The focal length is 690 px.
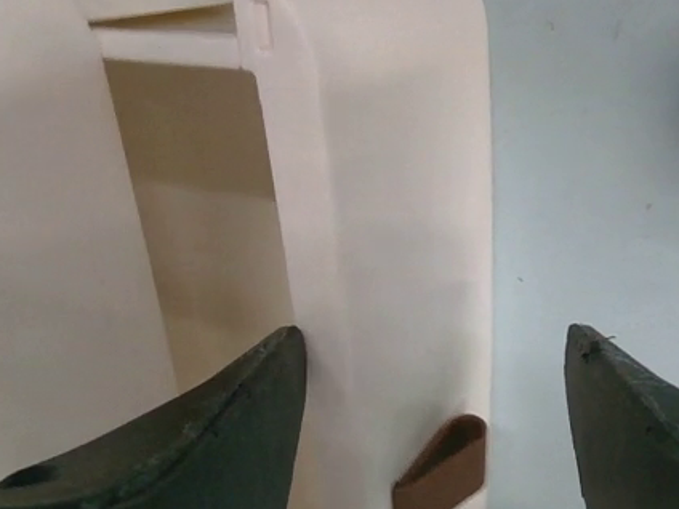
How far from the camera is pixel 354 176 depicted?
0.454 ft

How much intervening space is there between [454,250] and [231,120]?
0.093 meters

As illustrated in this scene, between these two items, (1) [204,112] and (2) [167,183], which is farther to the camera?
(2) [167,183]

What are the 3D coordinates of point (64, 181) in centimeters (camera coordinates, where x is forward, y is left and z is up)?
(15.2, 5.6, 1.5)

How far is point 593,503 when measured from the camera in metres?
0.112

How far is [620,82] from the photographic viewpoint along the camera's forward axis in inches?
6.36

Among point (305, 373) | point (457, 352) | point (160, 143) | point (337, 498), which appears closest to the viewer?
point (305, 373)

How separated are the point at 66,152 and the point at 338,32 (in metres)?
0.063

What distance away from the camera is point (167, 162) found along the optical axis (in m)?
0.256

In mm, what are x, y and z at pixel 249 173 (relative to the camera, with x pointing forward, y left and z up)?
(235, 29, 27)

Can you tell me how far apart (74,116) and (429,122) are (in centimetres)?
7.5

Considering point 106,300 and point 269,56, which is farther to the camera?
point 106,300

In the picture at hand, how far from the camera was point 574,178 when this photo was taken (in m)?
0.178

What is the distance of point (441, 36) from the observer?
0.156m

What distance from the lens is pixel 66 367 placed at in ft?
0.527

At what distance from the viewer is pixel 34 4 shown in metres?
0.142

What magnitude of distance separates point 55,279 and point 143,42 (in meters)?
0.053

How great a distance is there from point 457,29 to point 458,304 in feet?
0.235

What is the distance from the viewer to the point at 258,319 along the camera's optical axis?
0.860ft

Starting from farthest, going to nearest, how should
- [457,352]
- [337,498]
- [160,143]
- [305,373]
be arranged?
[160,143] > [457,352] > [337,498] > [305,373]

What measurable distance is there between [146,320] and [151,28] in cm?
6.8

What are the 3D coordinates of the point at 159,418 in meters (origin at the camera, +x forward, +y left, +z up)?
(0.098, 0.024, -0.022)
